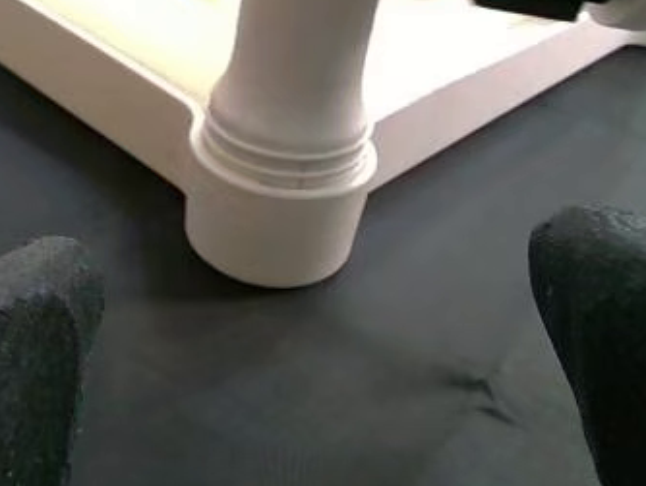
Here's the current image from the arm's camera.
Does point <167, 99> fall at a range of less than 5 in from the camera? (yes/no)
No
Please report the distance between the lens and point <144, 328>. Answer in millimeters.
221
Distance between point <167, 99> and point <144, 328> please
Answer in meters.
0.077
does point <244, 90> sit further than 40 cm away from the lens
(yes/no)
No
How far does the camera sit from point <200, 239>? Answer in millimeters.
242
